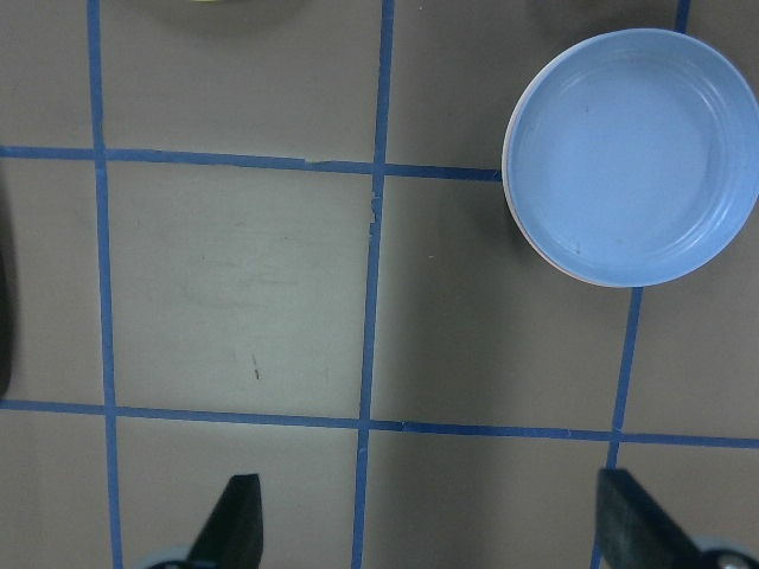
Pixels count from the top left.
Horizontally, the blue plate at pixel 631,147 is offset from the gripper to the right.
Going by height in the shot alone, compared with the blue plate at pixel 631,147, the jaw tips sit lower.
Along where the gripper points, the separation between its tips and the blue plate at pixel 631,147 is 0.32 metres.
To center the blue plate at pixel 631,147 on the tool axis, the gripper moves 0.20 metres right and 0.14 metres up.
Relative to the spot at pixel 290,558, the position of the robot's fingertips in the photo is higher.
